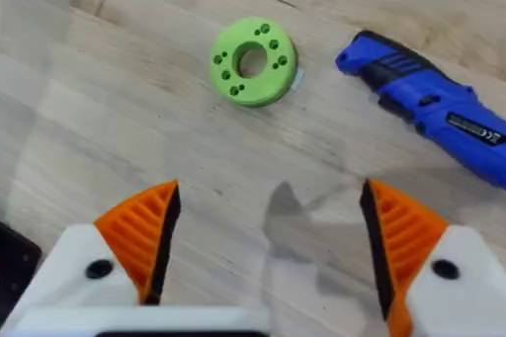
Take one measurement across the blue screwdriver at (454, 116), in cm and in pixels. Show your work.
True size ≈ 5.3 cm
Opposite edges: (436, 143), (473, 91)
Size in the image = √((473 - 436)² + (143 - 91)²) = 64 px
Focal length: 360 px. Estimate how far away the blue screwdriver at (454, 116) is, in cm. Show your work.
Depth = focal length · true size / size in the image = 360 · 5.3 / 64 = 29.8 cm
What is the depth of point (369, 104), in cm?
35.5
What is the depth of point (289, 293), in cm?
37.4
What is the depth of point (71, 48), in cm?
44.3
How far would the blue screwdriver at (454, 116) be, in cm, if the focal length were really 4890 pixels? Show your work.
Depth = focal length · true size / size in the image = 4890 · 5.3 / 64 = 405.0 cm
